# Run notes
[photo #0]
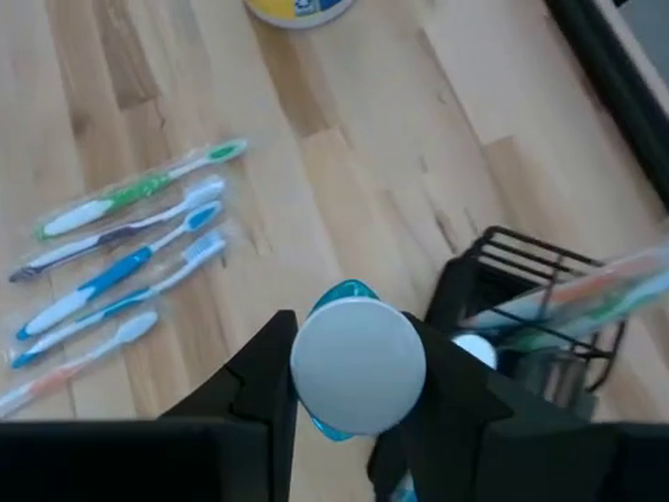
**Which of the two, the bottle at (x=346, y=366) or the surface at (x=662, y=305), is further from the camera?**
The surface at (x=662, y=305).

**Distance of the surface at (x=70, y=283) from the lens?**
341 mm.

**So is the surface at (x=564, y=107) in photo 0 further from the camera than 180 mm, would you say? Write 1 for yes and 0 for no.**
1

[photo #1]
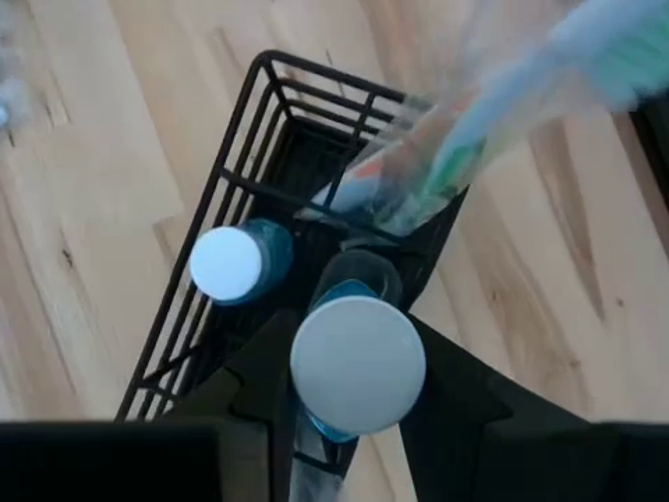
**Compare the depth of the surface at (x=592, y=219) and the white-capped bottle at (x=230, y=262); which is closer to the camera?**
The white-capped bottle at (x=230, y=262).

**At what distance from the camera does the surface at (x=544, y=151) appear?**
235 mm.

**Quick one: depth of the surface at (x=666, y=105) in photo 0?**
335 mm.

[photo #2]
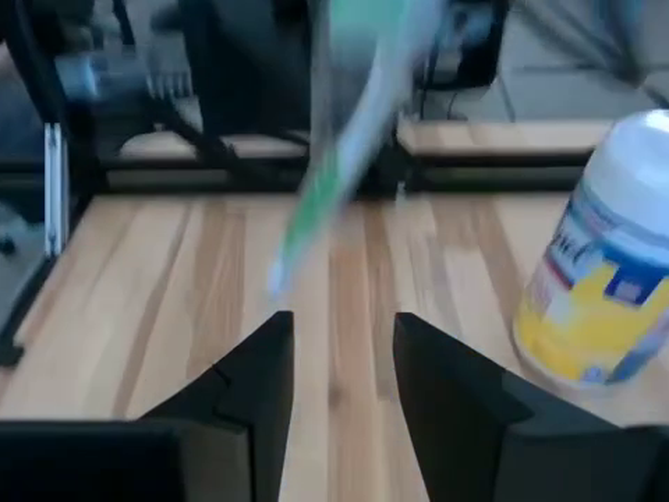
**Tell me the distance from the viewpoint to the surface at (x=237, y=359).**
78 mm.

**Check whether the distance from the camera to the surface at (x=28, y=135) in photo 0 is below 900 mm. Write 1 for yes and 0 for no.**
1

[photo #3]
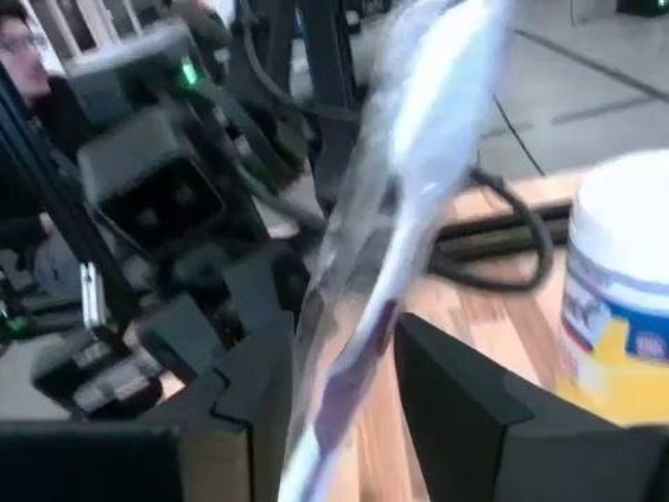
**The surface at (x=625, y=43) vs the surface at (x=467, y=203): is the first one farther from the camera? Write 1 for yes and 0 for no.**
1

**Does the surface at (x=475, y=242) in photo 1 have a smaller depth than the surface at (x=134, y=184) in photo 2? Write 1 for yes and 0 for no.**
1

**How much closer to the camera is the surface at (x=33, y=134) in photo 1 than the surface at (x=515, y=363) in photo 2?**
189 mm.

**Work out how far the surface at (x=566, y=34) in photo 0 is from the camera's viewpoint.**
366 mm.

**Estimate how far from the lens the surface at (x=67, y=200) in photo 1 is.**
243 mm.

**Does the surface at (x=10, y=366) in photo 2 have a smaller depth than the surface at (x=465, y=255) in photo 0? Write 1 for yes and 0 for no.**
0

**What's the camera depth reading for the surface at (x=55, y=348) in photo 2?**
428 mm.

